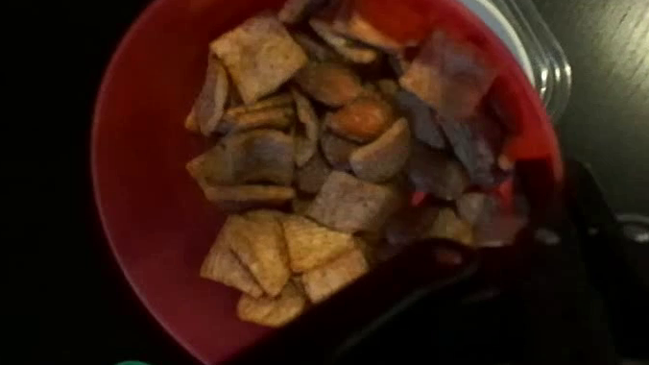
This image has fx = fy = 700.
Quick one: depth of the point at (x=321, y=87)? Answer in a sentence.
From where the picture was taken, the point at (x=321, y=87) is about 0.191m away.
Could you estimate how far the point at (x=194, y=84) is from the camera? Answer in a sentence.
The camera is separated from the point at (x=194, y=84) by 0.203m.
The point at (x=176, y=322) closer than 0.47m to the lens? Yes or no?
yes
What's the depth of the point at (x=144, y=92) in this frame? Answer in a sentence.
Along the camera's viewing axis, the point at (x=144, y=92) is 0.194m out.
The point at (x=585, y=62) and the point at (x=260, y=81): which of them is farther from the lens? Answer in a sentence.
Of the pair the point at (x=585, y=62) and the point at (x=260, y=81), the one farther out is the point at (x=585, y=62).
